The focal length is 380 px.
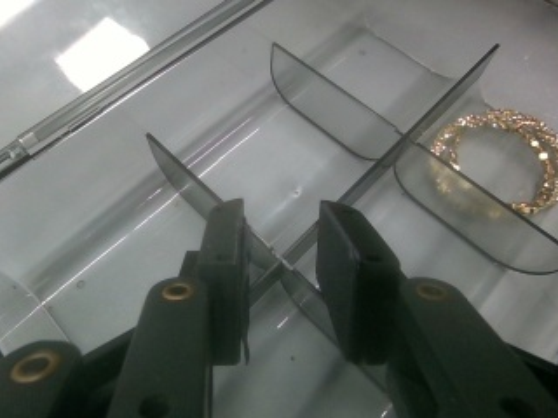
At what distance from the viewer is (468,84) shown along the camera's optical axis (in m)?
0.157

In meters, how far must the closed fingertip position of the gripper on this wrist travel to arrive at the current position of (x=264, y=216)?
0.022

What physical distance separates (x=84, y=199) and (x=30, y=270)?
0.030m

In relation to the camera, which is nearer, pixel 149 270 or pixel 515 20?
pixel 149 270

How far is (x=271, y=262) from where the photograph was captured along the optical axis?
0.096 metres

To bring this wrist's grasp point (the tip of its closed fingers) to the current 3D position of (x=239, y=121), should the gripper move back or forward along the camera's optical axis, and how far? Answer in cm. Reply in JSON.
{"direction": "forward", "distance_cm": 3.7}

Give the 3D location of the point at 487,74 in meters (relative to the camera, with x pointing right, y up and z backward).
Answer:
(0.091, 0.060, -0.175)

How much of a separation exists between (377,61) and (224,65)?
68 mm

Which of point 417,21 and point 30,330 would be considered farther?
point 417,21

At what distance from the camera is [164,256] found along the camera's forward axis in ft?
0.406

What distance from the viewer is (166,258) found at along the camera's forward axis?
124 mm

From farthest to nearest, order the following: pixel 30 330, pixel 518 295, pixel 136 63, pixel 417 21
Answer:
pixel 417 21, pixel 136 63, pixel 518 295, pixel 30 330

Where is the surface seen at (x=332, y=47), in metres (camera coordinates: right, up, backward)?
(0.024, 0.073, -0.174)

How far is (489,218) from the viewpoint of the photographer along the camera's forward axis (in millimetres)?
140

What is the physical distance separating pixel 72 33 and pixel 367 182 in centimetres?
14.9

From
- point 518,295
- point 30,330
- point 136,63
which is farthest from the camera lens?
point 136,63

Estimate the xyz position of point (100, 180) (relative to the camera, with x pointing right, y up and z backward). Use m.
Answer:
(-0.066, 0.011, -0.133)

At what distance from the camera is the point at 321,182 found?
142 millimetres

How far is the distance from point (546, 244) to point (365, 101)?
8.3 cm

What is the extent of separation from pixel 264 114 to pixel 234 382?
99 mm

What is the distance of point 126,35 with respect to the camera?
16.8 cm

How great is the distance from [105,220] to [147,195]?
0.017m

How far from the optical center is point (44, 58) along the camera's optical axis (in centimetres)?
15.8

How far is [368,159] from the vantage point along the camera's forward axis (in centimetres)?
14.7

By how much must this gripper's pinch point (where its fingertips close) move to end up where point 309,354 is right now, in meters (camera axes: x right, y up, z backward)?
(0.009, -0.037, -0.002)

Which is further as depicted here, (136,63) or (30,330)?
(136,63)

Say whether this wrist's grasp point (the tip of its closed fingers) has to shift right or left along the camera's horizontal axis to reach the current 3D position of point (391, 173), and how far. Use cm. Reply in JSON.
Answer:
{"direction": "right", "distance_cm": 4.2}
